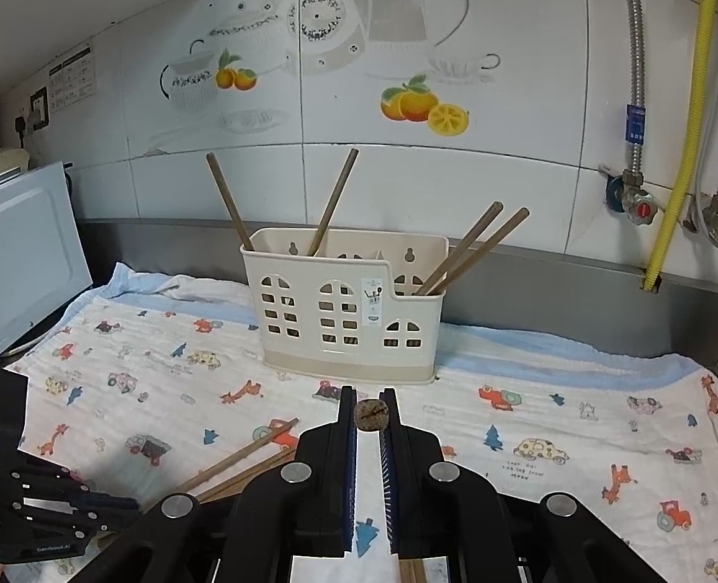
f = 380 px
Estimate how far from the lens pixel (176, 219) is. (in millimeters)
Looks like 555 mm.
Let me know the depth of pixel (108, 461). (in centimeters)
Around 28.6 cm.
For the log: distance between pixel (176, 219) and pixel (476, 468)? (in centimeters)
54.3 cm or so.
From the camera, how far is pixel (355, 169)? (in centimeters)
Roughly 44.6 cm from the viewpoint.
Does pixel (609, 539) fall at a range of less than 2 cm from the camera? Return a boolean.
false
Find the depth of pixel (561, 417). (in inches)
About 13.2 in.
